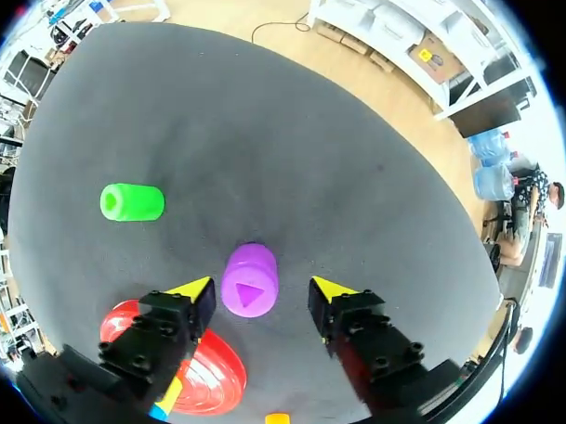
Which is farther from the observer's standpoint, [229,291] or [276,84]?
[276,84]

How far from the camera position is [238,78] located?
0.459 ft

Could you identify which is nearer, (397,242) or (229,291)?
(229,291)

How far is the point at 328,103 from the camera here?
147 millimetres

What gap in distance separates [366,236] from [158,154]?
187 mm

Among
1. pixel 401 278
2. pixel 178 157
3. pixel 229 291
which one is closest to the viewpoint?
pixel 229 291

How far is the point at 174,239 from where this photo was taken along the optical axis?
0.454ft

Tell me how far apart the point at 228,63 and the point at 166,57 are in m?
0.076

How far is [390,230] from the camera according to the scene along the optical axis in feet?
0.508

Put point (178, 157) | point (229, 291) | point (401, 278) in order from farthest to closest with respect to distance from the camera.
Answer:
point (401, 278)
point (178, 157)
point (229, 291)

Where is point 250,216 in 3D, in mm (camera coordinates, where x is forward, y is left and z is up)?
(144, 24, -3)

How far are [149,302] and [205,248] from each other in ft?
0.277

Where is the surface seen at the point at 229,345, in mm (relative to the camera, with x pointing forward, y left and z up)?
(144, 47, -122)

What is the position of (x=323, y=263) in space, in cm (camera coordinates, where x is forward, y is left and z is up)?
(15.0, -3.3, -4.0)

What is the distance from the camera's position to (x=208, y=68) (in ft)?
0.448

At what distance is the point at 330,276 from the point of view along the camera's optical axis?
0.150m

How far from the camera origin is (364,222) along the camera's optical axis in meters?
0.152

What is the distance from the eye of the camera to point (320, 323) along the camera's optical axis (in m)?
0.087

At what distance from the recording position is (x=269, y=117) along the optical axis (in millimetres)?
143

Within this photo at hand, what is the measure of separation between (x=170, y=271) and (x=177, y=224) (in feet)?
0.133

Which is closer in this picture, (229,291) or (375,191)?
(229,291)

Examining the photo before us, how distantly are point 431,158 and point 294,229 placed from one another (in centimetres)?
131.6

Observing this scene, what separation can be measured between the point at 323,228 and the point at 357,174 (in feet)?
0.170
